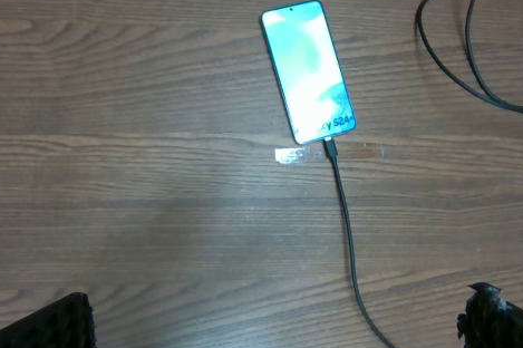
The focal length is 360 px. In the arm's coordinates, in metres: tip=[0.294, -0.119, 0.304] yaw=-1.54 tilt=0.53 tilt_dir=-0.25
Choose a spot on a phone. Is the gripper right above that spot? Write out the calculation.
Phone: at (296, 28)
Where the gripper would land: (222, 229)
Offset right in the picture ≈ 0.080 m
Offset up in the picture ≈ 0.229 m
Picture right, in the arm's axes = (cos(yaw), sin(yaw)) = (cos(-1.54), sin(-1.54)) = (0.031, -1.000)
Picture up, in the arm's axes = (-sin(yaw), cos(yaw)) = (1.000, 0.031)
Move = offset right × picture right + offset up × picture up = 0.080 × (0.031, -1.000) + 0.229 × (1.000, 0.031) = (0.231, -0.073) m
Target = tip + move = (0.294, -0.119) + (0.231, -0.073) = (0.525, -0.192) m
Distance to move = √(0.231² + (-0.073)²) = 0.242 m
Lined up (within 0.02 m)? 0.242 ≥ 0.02, so no
